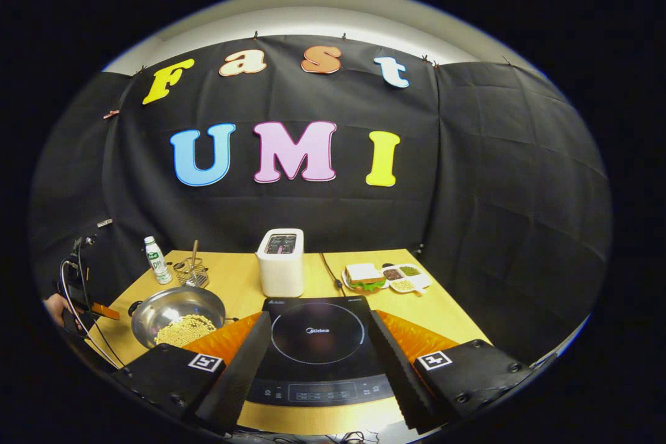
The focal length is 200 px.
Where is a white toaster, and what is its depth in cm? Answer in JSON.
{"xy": [281, 261], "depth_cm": 52.3}
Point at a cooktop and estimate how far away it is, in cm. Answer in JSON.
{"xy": [318, 336], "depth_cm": 37.5}
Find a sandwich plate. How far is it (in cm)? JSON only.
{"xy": [364, 277], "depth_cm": 59.8}
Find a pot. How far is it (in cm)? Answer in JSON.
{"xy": [176, 311], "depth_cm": 40.9}
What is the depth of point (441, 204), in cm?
100.3
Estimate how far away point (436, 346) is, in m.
0.08
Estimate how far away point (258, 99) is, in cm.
70.8
